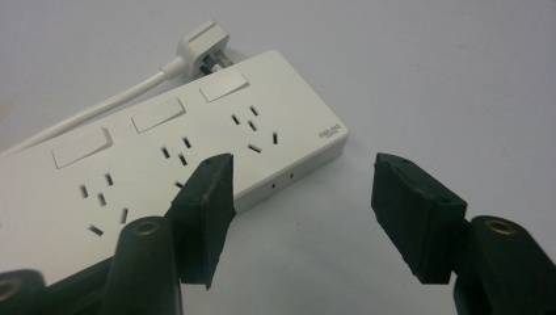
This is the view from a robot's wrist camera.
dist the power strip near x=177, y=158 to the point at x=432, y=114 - 0.181 metres.
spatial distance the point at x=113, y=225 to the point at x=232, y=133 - 0.076 metres.
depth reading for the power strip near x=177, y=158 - 0.156 metres.
